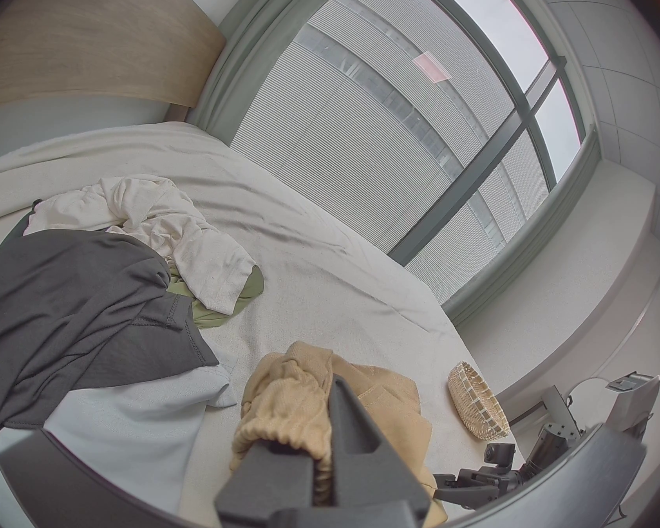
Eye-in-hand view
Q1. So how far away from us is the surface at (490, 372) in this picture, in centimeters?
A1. 137.7 cm

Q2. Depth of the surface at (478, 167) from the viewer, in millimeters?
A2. 1166 mm

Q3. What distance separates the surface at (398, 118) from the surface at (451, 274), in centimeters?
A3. 126.3 cm

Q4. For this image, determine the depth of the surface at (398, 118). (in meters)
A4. 1.035 m

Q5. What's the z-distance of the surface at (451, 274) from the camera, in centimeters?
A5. 158.3 cm

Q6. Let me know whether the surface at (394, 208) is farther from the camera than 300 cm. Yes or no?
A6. No

